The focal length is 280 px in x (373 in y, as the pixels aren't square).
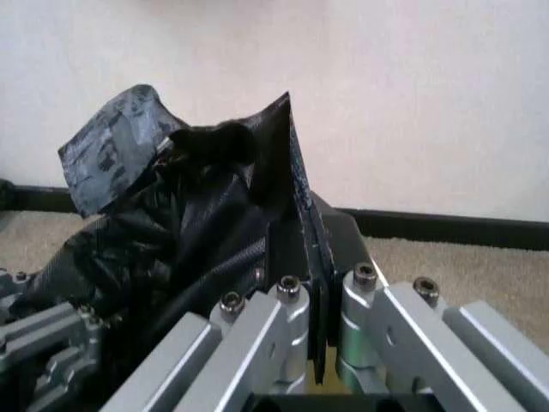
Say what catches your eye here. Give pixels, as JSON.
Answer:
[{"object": "garbage bag", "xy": [214, 215]}]

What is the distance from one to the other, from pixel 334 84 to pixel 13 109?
0.593m

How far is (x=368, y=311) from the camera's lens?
85mm

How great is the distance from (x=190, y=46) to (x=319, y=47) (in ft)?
0.647

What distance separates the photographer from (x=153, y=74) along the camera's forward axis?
45.7 centimetres

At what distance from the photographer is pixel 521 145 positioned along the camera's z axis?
1.415 feet

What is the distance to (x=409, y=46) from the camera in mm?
385

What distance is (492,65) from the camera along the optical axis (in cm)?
38.1

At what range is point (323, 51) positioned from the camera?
405 millimetres

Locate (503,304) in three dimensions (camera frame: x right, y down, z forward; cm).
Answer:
(38.7, 12.0, 45.9)

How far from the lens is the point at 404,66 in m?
0.398

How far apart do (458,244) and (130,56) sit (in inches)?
25.41

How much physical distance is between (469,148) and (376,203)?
6.33 inches

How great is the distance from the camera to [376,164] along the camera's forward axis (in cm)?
48.5

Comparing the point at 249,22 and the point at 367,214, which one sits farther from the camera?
the point at 367,214

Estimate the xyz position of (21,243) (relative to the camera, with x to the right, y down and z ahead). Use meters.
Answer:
(-0.527, 0.055, 0.577)

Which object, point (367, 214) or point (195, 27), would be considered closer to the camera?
point (195, 27)
